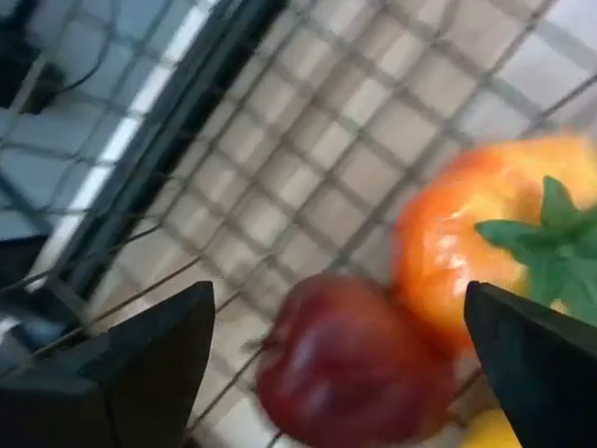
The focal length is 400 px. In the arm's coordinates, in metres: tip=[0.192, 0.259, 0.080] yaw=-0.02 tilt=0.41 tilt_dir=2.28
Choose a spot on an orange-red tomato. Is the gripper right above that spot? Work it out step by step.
Orange-red tomato: at (485, 187)
Where the gripper would land: (378, 258)
Offset right in the image: about 0.039 m
Offset up in the image: about 0.031 m
Image right, in the arm's axes = (cos(yaw), sin(yaw)) = (cos(-0.02), sin(-0.02)) = (1.000, -0.020)
Image up, in the arm's axes = (-sin(yaw), cos(yaw)) = (0.020, 1.000)
Move = offset right * image right + offset up * image up = 0.039 * (1.000, -0.020) + 0.031 * (0.020, 1.000) = (0.040, 0.030) m
New position = tip + move = (0.192, 0.259) + (0.040, 0.030) = (0.232, 0.289) m
Distance to move = sqrt(0.040^2 + 0.030^2) = 0.050 m
Lined up (within 0.02 m)? 0.050 >= 0.02, so no
